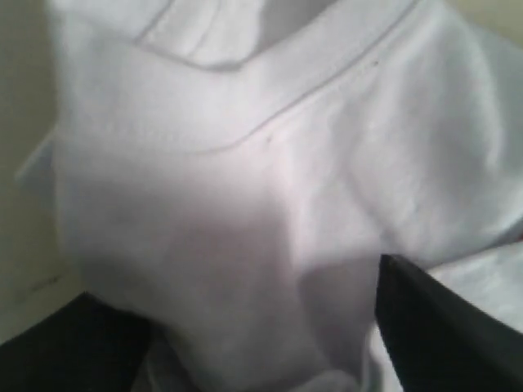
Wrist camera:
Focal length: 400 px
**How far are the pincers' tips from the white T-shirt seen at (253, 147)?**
The gap between the jaw tips and the white T-shirt is about 4.1 cm.

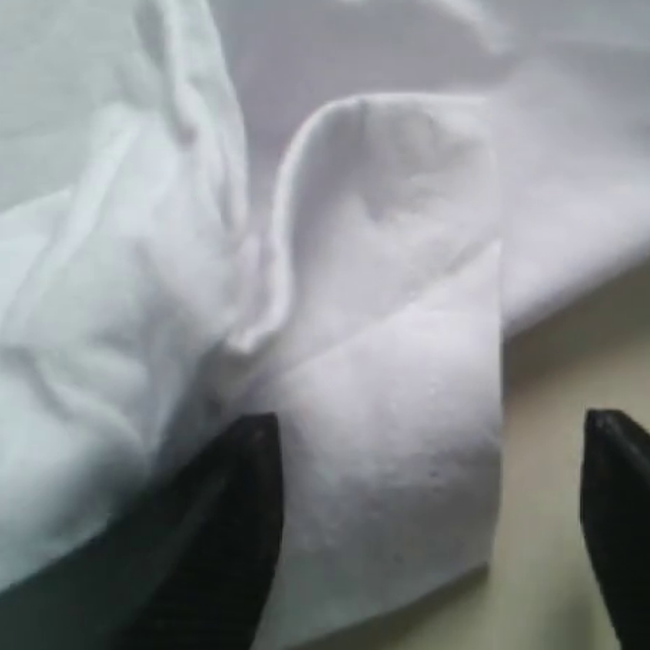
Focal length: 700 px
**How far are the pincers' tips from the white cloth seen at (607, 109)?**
The gap between the jaw tips and the white cloth seen at (607, 109) is about 8.4 cm.

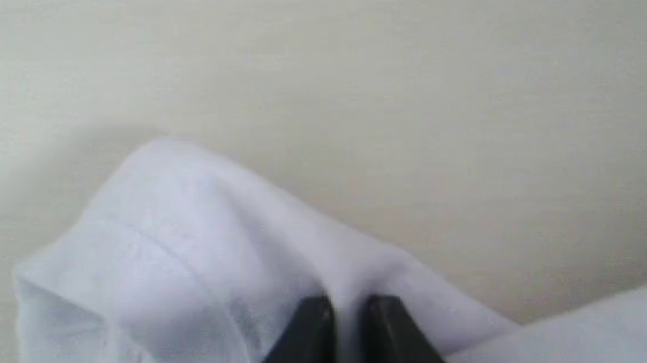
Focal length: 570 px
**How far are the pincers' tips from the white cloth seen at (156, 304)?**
The gap between the jaw tips and the white cloth seen at (156, 304) is about 4.2 cm.

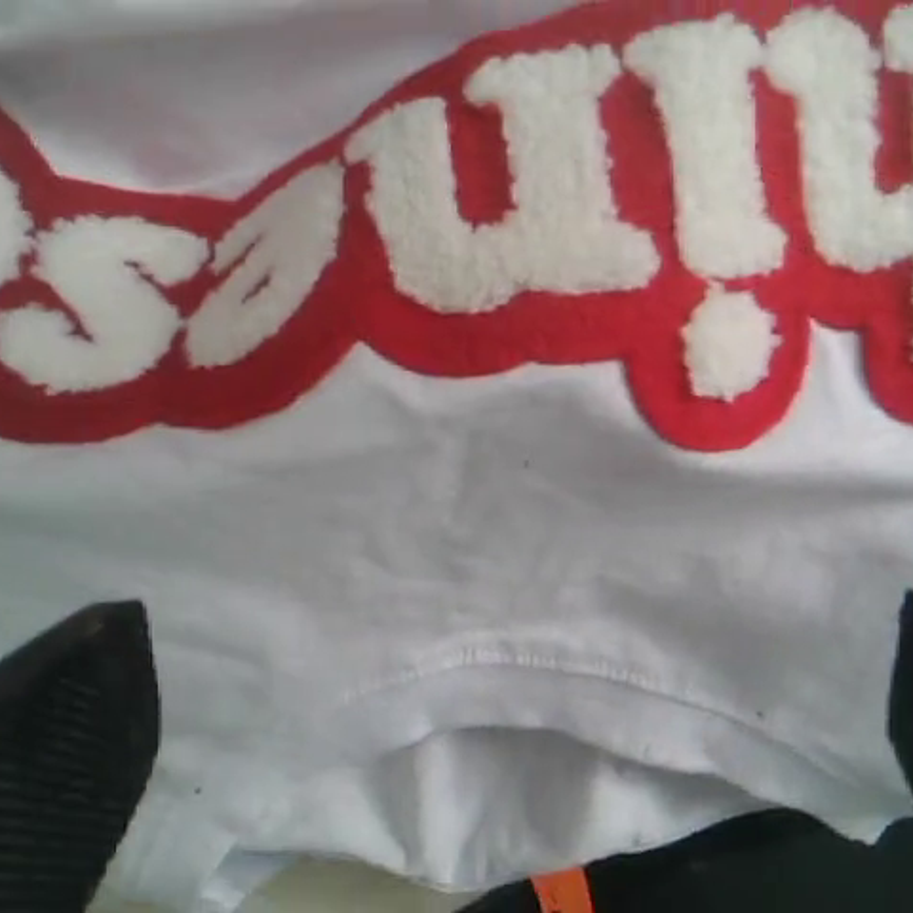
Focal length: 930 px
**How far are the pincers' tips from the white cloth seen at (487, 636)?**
The gap between the jaw tips and the white cloth is about 8.5 cm.

